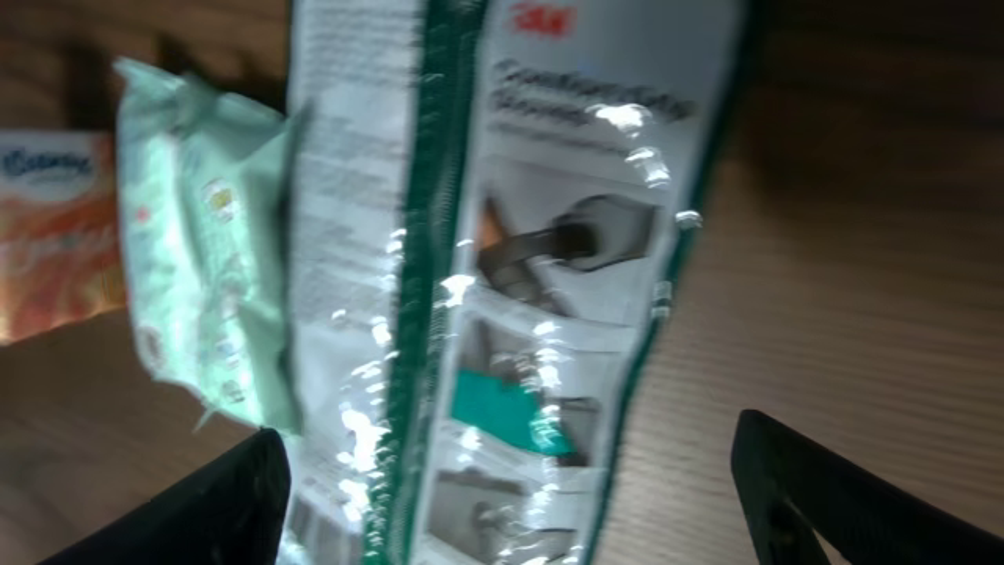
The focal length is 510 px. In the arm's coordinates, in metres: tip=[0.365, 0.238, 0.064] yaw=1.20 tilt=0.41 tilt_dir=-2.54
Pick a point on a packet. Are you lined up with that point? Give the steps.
Packet: pixel (204, 140)
Going straight down, the gripper lands at: (563, 365)
Gap right in the image ~ -0.111 m
Gap up in the image ~ 0.064 m
Image right, in the arm's axes = (cos(yaw), sin(yaw)) = (cos(1.20), sin(1.20)) = (0.362, 0.932)
Image up, in the arm's axes = (-sin(yaw), cos(yaw)) = (-0.932, 0.362)
Move = gap right * image right + gap up * image up = -0.111 * (0.362, 0.932) + 0.064 * (-0.932, 0.362) = (-0.100, -0.080) m
Goal = tip + move = (0.365, 0.238) + (-0.100, -0.080) = (0.265, 0.158) m
Length of the move = sqrt((-0.100)**2 + (-0.080)**2) = 0.128 m
Lined up (within 0.02 m)? 0.128 >= 0.02, so no
